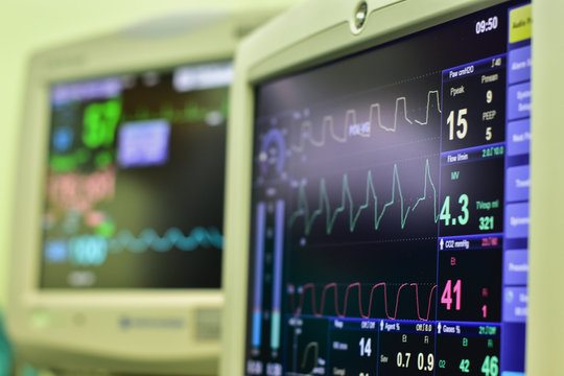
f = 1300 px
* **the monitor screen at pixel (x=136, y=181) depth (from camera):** 138.1 cm
